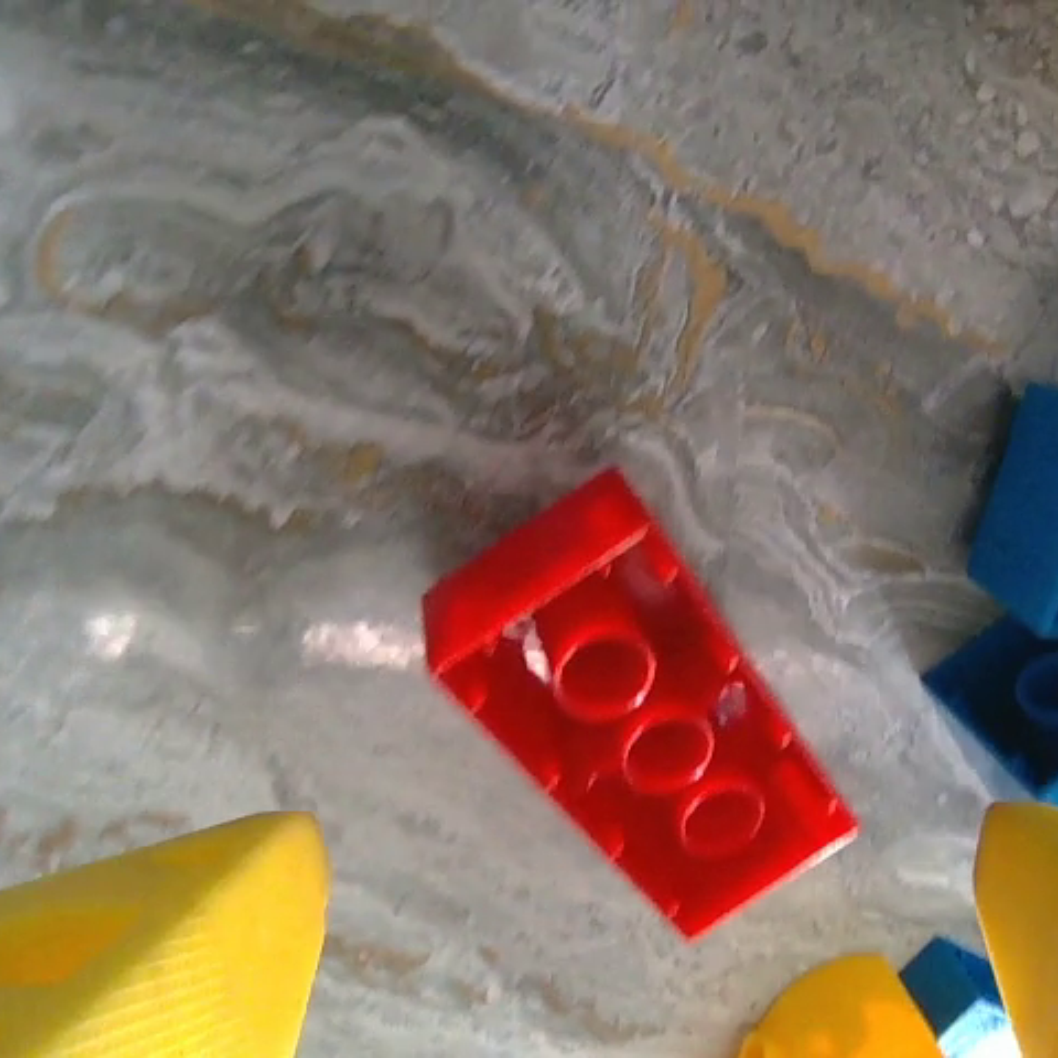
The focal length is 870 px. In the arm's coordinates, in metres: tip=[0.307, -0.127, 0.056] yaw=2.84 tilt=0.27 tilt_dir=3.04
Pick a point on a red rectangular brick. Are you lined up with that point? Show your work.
Red rectangular brick: pixel (635, 706)
Where the gripper would land: (602, 740)
Error right in the image ≈ 0.004 m
Error up in the image ≈ 0.004 m
Image right, in the arm's axes = (cos(yaw), sin(yaw)) = (cos(2.84), sin(2.84)) = (-0.955, 0.297)
Image up, in the arm's axes = (-sin(yaw), cos(yaw)) = (-0.297, -0.955)
Move = error right · image right + error up · image up = 0.004 · (-0.955, 0.297) + 0.004 · (-0.297, -0.955) = (-0.005, -0.003) m
New position = tip + move = (0.307, -0.127) + (-0.005, -0.003) = (0.302, -0.130) m
Distance to move = √((-0.005)² + (-0.003)²) = 0.006 m
Lined up (within 0.02 m)? 0.006 < 0.02, so yes
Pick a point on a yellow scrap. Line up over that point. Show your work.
Yellow scrap: pixel (845, 1017)
Where the gripper would land: (602, 740)
Error right in the image ≈ 0.050 m
Error up in the image ≈ -0.085 m
Image right, in the arm's axes = (cos(yaw), sin(yaw)) = (cos(2.84), sin(2.84)) = (-0.955, 0.297)
Image up, in the arm's axes = (-sin(yaw), cos(yaw)) = (-0.297, -0.955)
Move = error right · image right + error up · image up = 0.050 · (-0.955, 0.297) + (-0.085) · (-0.297, -0.955) = (-0.023, 0.096) m
New position = tip + move = (0.307, -0.127) + (-0.023, 0.096) = (0.284, -0.031) m
Distance to move = √((-0.023)² + 0.096²) = 0.099 m
Lined up before the move (within 0.02 m)? 0.099 ≥ 0.02, so no
